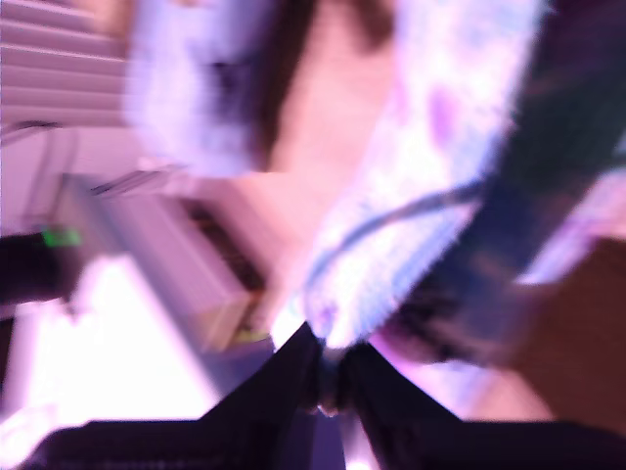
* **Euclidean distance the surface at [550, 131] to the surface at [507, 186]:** 1.7 centimeters
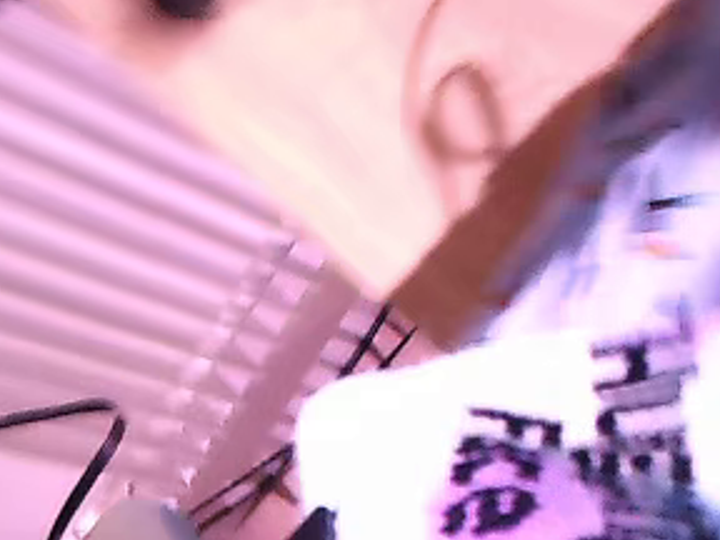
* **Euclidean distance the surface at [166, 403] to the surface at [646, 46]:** 102.7 centimeters
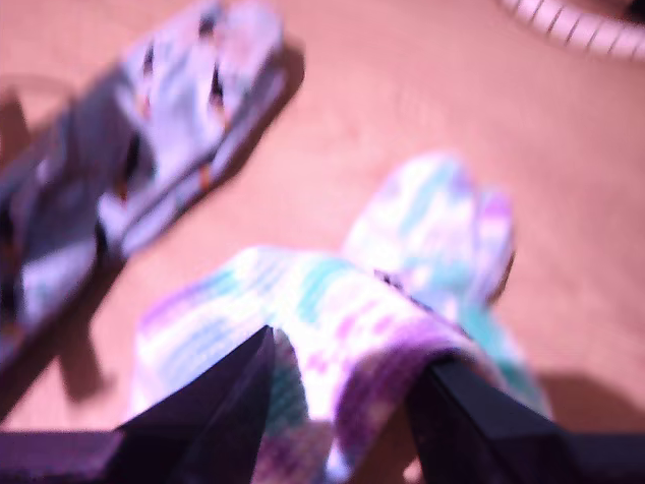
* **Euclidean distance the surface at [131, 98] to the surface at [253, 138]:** 6.3 centimeters
